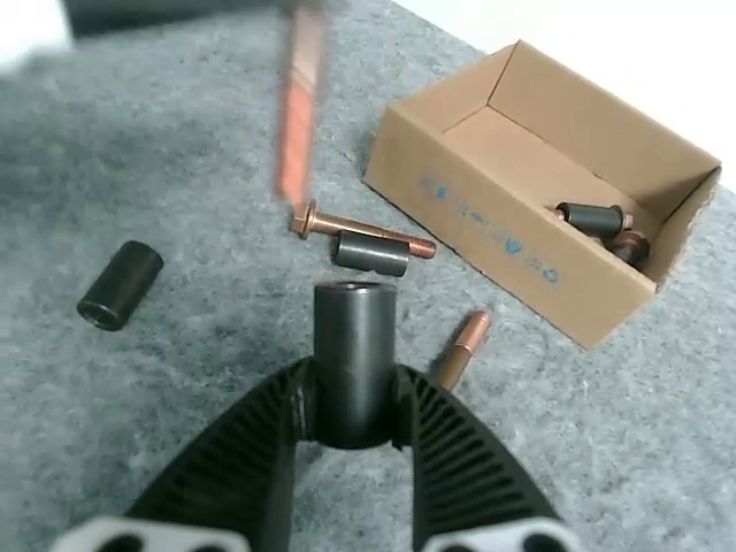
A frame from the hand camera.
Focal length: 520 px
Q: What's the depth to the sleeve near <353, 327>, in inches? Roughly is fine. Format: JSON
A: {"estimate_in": 4}
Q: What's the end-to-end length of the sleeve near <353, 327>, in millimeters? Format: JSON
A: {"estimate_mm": 37}
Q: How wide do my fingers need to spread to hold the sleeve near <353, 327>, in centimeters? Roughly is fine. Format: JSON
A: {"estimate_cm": 2}
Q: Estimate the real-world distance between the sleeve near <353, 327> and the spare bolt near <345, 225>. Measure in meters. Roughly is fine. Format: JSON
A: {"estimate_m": 0.15}
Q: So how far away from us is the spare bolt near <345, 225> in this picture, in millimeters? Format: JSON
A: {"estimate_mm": 256}
